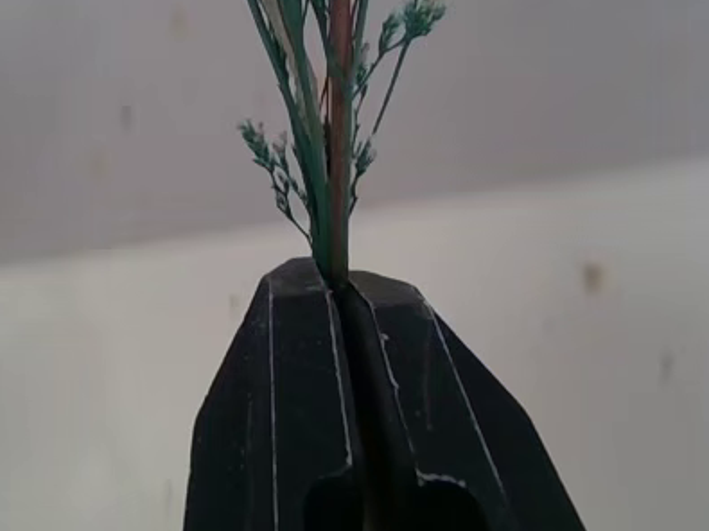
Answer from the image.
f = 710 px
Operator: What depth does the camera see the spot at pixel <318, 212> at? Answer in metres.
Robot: 0.095
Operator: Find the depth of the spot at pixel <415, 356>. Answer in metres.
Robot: 0.073
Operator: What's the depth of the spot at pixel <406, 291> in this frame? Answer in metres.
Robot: 0.084
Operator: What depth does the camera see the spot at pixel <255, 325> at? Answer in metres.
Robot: 0.076
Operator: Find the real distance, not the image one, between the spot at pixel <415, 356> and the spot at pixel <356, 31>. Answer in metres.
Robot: 0.045
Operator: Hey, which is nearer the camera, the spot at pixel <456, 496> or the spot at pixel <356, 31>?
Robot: spot at pixel <456, 496>
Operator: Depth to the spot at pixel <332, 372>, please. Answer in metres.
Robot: 0.069
